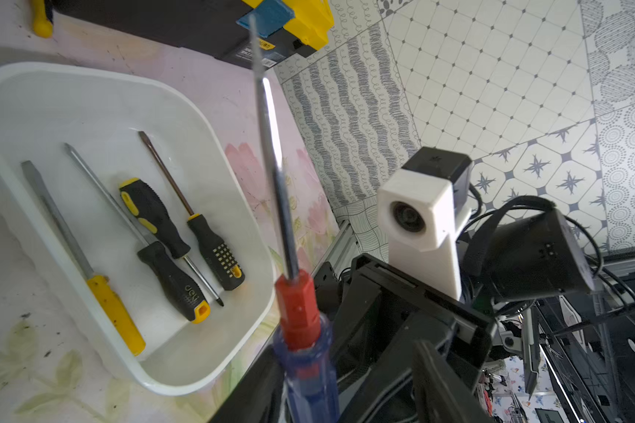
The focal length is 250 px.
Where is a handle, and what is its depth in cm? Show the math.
Location: (216, 253)
Edge pixels: (191, 216), (238, 285)
Size in pixels = sqrt((238 - 191)^2 + (285 - 216)^2) = 83 px
Real size: about 9.3 cm
Distance = focal length * real size / size in pixels = 250 * 9.3 / 83 = 28.0 cm
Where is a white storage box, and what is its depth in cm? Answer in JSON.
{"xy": [88, 108], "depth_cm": 22.1}
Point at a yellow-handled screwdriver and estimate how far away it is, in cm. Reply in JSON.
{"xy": [108, 299], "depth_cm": 19.9}
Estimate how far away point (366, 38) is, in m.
0.588
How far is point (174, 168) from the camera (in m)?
0.294
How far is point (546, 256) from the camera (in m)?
0.169
